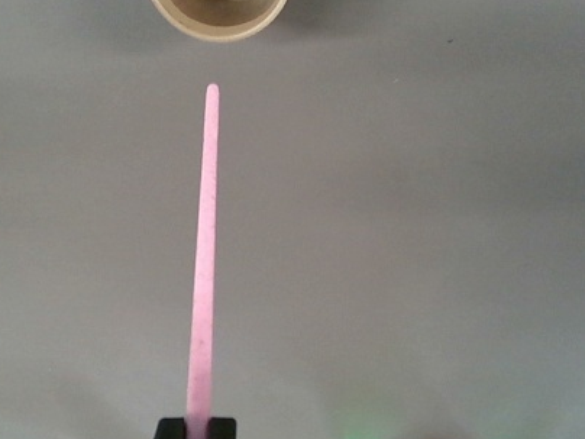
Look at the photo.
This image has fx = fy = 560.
[request] What depth does the camera see the point at <177, 73> at? Give it in mm.
[reply] 449 mm
[request] Identify the one closer to the camera: the point at <116, 170> or the point at <102, 322>.
[reply] the point at <116, 170>
[request] What is the distance between the camera and the point at <561, 138>? Give it in mm.
[reply] 475 mm
[request] Range to the point at <157, 109>? Give it in mm.
[reply] 463 mm
[request] Does the gap between the lens and the point at <284, 229> exceed 900 mm? Return a boolean.
[reply] false
[request] Depth to the point at <145, 125>, please. Give it in mm.
[reply] 469 mm
